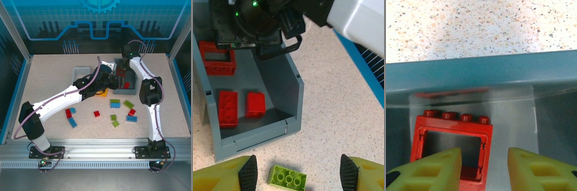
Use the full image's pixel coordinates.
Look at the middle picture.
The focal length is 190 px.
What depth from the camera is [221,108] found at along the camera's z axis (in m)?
0.340

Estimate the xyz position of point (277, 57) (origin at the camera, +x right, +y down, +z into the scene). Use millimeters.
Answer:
(-21, -70, 358)

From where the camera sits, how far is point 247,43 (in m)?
0.276

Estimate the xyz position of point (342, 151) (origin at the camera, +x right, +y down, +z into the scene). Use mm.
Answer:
(121, 124, 427)

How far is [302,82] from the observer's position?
1.048 ft

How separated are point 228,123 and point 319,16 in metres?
0.253

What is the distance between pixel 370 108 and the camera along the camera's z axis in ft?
1.726

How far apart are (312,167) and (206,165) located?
7.64 inches

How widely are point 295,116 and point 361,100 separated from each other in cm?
26.5

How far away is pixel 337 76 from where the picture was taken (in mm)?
532

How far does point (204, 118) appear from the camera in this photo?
0.309m

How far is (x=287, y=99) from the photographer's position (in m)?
0.355

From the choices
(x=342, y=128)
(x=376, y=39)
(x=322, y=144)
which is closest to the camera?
(x=376, y=39)

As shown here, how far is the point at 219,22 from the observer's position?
0.260 meters

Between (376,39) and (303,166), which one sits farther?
(303,166)

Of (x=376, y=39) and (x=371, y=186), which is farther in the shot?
(x=376, y=39)

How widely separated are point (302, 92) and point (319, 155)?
156mm
